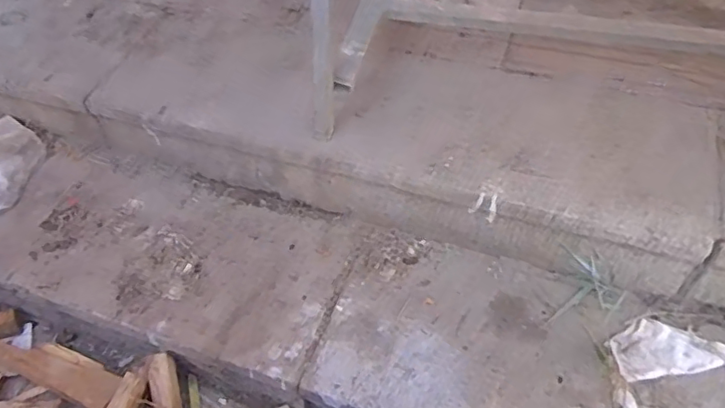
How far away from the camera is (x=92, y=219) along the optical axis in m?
1.019

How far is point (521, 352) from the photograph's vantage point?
85.9 centimetres

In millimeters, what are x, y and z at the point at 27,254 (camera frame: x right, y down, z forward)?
(-573, 86, 971)

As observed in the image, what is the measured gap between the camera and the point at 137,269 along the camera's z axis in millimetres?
951

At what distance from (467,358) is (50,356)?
0.704m

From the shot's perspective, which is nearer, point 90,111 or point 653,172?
point 653,172

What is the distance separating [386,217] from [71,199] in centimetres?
57.6

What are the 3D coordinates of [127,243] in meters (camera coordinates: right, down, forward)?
(-0.404, 0.068, 0.988)

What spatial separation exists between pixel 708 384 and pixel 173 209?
864 mm

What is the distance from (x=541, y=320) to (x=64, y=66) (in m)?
0.954

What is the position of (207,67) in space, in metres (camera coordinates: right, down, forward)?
(-0.285, -0.250, 1.077)

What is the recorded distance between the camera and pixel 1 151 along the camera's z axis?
41.54 inches

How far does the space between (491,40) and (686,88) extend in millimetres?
331

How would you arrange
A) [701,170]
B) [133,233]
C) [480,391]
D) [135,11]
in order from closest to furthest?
[480,391] < [701,170] < [133,233] < [135,11]

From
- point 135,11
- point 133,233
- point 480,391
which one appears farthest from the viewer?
point 135,11

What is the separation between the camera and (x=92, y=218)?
3.346 feet

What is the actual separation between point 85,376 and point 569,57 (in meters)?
0.993

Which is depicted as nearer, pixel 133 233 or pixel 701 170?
pixel 701 170

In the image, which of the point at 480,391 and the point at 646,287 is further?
the point at 646,287

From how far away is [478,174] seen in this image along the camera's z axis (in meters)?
0.898

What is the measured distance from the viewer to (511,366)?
0.843m

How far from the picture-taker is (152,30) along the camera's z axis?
116.5 centimetres

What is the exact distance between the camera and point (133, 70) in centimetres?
107.7
